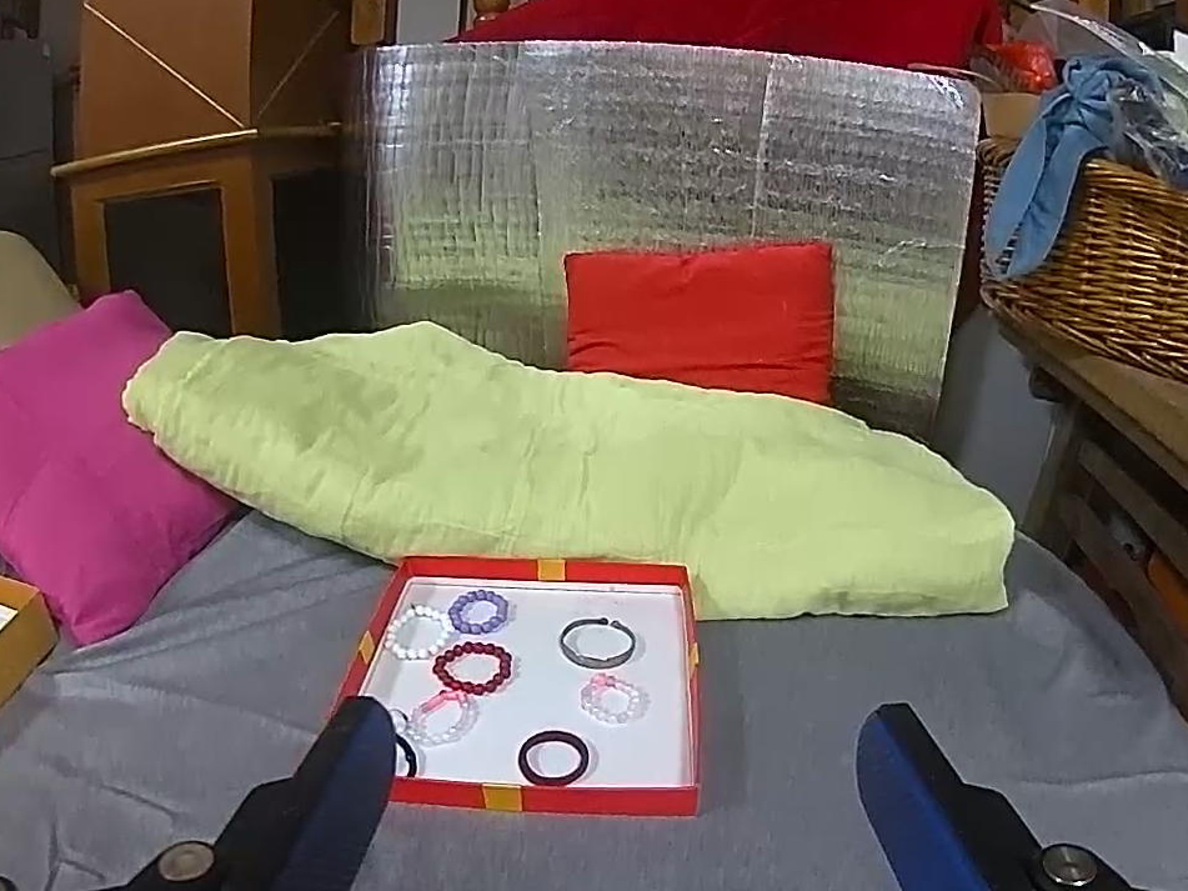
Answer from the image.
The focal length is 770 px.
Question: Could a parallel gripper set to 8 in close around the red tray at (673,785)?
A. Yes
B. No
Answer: B.

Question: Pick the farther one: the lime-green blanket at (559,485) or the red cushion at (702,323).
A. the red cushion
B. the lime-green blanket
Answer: A.

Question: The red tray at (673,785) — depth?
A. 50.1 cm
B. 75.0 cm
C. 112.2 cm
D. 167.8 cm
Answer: A.

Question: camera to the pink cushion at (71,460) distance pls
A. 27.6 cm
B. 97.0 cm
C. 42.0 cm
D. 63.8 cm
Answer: D.

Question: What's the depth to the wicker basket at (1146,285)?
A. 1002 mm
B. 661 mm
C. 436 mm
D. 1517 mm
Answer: B.

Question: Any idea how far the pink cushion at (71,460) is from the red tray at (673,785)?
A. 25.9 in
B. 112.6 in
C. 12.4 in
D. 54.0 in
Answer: A.

